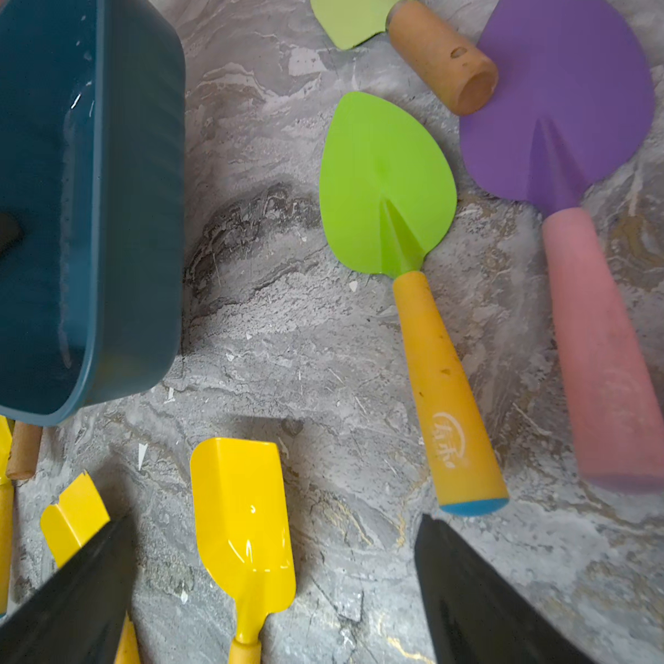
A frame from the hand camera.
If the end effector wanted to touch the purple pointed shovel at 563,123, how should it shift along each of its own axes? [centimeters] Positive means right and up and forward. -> (+13, +9, +13)
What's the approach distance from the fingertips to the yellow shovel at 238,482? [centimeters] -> 10
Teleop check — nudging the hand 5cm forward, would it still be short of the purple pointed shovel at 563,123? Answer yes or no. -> yes
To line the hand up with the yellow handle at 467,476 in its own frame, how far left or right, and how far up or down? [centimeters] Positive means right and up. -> (+7, -2)
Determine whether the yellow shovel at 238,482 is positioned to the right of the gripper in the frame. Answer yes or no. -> no
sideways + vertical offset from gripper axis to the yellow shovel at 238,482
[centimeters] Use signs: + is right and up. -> (-2, -9)
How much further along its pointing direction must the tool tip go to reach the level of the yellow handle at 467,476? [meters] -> 0.04
